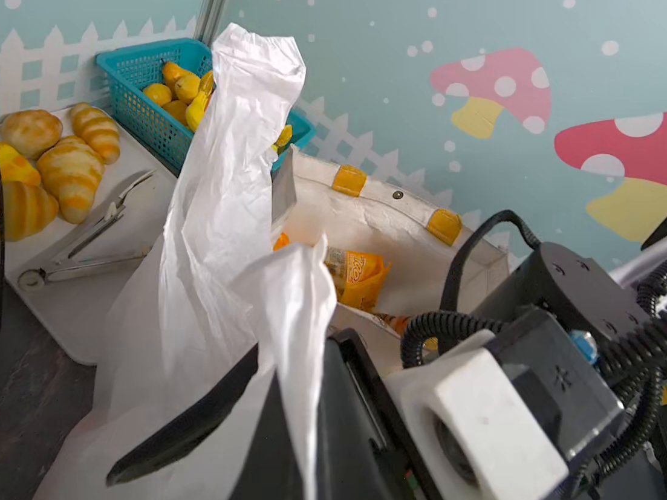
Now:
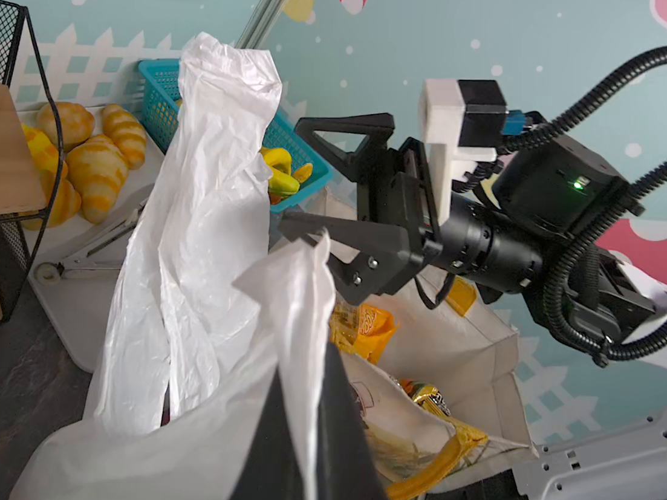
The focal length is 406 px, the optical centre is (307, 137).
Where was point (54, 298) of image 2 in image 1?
[42, 302]
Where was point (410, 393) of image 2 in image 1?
[401, 332]
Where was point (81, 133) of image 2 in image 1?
[49, 138]
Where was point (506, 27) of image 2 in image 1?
out of view
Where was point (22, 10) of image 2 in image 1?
out of view
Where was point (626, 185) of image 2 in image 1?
moved
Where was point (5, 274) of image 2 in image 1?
out of view
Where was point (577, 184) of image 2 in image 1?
moved
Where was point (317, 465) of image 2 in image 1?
on the gripper
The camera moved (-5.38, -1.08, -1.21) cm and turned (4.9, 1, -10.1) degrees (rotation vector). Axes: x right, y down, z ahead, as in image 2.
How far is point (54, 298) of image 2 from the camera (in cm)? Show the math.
In image 1: (42, 302)
Lens distortion: small, but non-square pixels can throw off triangulation
Depth by eye ≈ 44.7 cm
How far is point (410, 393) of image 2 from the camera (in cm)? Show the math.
In image 1: (401, 332)
Lens distortion: small, but non-square pixels can throw off triangulation
Depth by eye ≈ 47.8 cm
